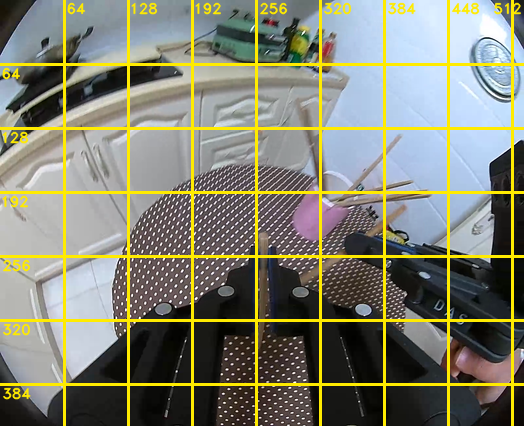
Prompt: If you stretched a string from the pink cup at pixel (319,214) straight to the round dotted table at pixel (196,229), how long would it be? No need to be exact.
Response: 20 cm

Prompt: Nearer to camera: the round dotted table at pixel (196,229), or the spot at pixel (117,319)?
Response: the spot at pixel (117,319)

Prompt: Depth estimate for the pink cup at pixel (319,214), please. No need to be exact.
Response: 31 cm

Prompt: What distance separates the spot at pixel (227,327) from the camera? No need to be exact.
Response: 6 cm

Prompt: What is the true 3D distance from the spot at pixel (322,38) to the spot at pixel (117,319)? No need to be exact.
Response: 127 cm

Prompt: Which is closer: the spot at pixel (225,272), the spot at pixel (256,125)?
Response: the spot at pixel (225,272)

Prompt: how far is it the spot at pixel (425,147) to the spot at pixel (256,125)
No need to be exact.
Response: 81 cm

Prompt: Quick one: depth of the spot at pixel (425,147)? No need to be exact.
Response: 71 cm

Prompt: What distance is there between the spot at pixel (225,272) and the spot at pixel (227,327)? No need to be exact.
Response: 24 cm

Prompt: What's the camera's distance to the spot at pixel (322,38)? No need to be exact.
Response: 75 cm

